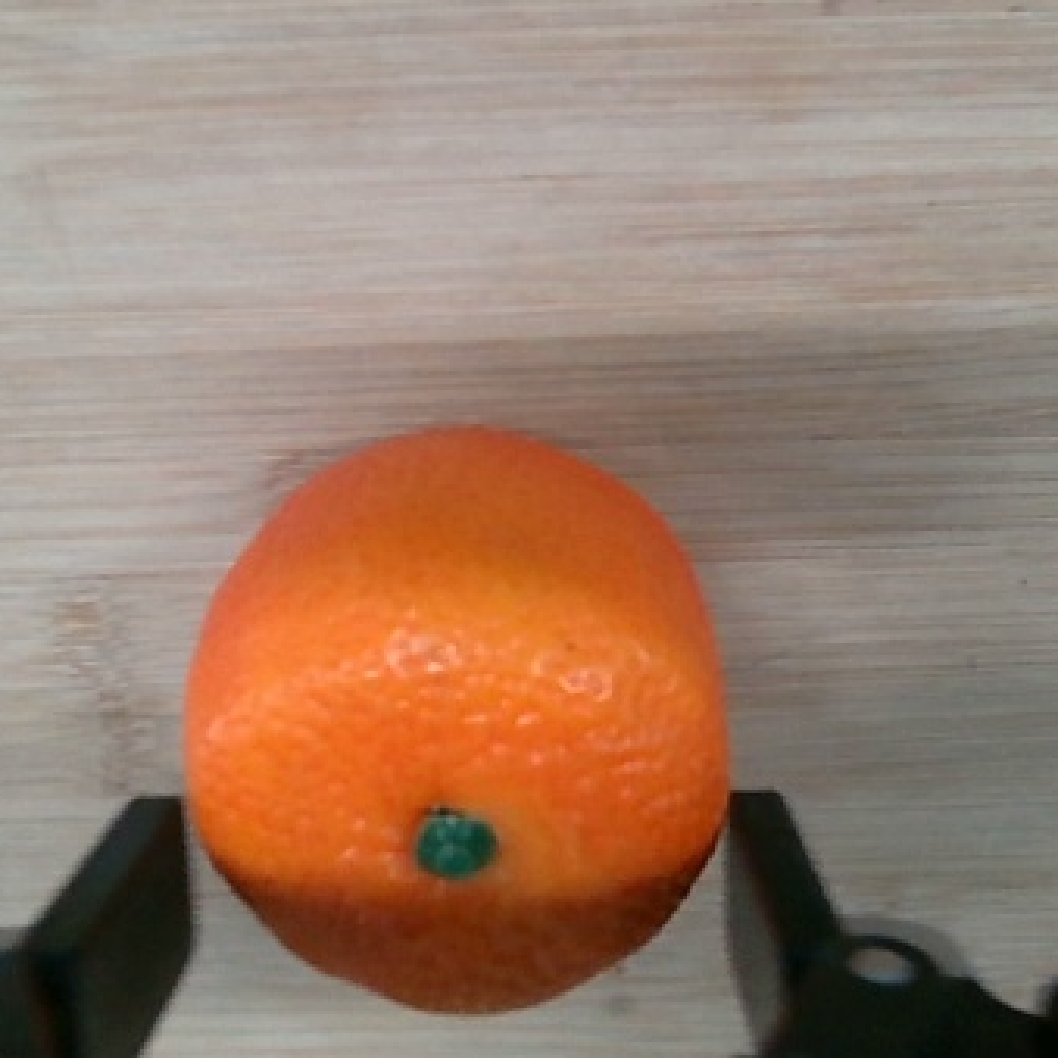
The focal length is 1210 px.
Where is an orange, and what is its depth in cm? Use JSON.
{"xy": [460, 722], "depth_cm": 12.5}
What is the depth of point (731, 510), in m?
0.177
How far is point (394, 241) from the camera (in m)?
0.167
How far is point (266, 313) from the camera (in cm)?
17.0
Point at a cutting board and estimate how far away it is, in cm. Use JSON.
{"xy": [1022, 260], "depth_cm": 16.6}
